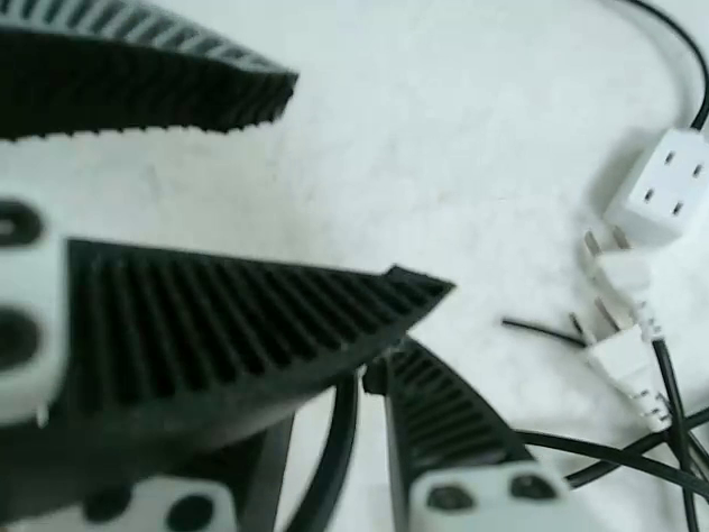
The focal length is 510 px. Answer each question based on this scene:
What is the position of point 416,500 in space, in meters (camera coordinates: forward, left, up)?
(0.076, -0.009, -0.034)

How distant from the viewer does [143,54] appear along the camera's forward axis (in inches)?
2.43

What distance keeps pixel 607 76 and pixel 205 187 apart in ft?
0.707

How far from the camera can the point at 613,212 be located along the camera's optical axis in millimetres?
225

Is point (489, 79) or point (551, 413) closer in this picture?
point (551, 413)

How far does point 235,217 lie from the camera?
0.853 feet

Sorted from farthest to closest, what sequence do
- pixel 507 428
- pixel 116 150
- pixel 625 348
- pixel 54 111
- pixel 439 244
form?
pixel 116 150
pixel 439 244
pixel 625 348
pixel 507 428
pixel 54 111

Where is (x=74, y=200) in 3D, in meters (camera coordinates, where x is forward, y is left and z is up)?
(0.275, 0.151, 0.036)

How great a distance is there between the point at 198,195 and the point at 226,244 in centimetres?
3.4

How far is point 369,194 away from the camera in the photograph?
25.5 centimetres

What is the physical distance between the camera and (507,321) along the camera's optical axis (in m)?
0.222

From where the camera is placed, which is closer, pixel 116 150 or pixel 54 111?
pixel 54 111

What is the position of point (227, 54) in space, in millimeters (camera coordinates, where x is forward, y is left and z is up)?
(68, 17, 28)

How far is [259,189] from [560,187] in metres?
0.149

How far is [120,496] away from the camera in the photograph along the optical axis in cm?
7.2

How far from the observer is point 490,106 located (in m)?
0.264

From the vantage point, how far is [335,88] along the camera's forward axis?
28.0 cm

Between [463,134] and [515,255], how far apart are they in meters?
0.070

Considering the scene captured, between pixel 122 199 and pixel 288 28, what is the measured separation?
13.7 centimetres

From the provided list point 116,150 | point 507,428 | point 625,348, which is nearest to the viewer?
point 507,428

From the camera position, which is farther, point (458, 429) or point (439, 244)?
point (439, 244)

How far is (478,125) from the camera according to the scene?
0.857 feet

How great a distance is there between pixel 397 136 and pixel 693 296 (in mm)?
153
